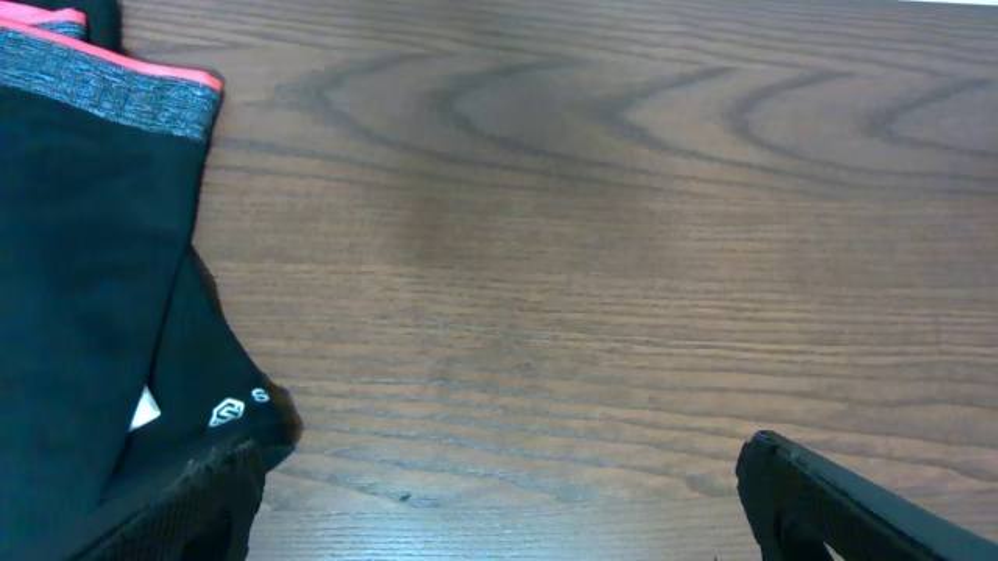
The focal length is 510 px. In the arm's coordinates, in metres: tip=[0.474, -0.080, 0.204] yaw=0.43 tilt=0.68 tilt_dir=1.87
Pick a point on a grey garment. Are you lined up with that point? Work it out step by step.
Grey garment: at (158, 103)
Going straight down, the gripper lands at: (463, 414)
Offset right in the image ≈ -0.191 m
Offset up in the image ≈ 0.181 m
Image right, in the arm's axes = (cos(yaw), sin(yaw)) = (cos(0.43), sin(0.43)) = (0.909, 0.417)
Image up, in the arm's axes = (-sin(yaw), cos(yaw)) = (-0.417, 0.909)
Move = offset right · image right + offset up · image up = -0.191 · (0.909, 0.417) + 0.181 · (-0.417, 0.909) = (-0.249, 0.085) m
Target = tip + move = (0.474, -0.080) + (-0.249, 0.085) = (0.225, 0.005) m
Length of the move = √((-0.249)² + 0.085²) = 0.263 m
Lined up (within 0.02 m)? 0.263 ≥ 0.02, so no
